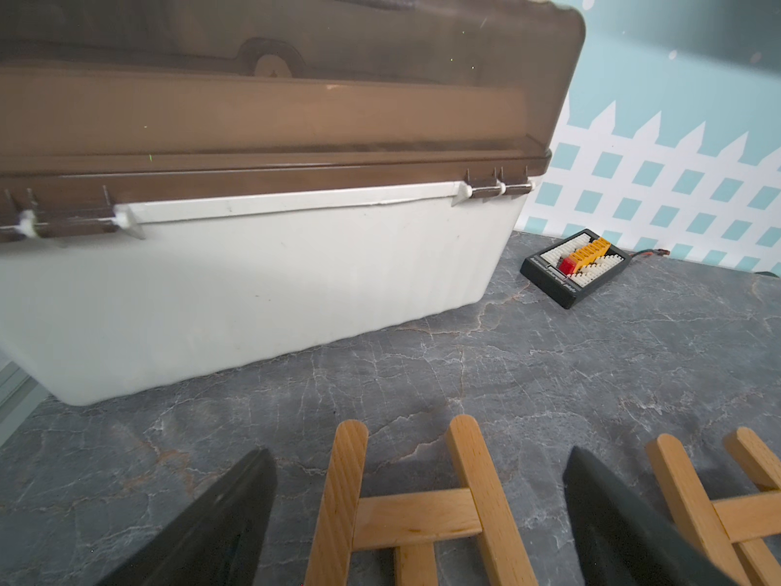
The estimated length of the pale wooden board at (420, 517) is 2.4 inches.
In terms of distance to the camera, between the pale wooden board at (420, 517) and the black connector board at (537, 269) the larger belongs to the black connector board.
